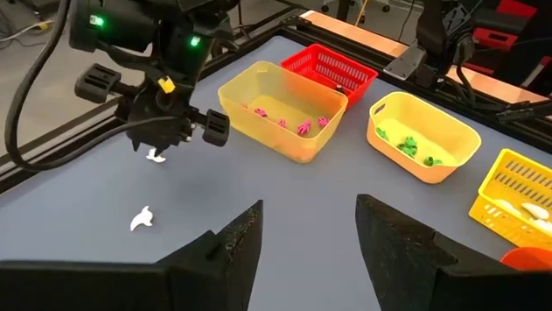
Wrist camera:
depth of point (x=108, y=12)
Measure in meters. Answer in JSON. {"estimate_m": 0.247}
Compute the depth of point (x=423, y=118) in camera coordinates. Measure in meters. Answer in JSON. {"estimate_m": 0.474}
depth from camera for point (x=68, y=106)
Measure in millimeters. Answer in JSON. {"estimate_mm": 1774}
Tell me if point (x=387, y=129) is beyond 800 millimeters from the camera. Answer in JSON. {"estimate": false}
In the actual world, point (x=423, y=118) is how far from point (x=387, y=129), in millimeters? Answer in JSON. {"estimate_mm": 59}
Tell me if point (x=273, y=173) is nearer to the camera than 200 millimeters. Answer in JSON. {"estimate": false}
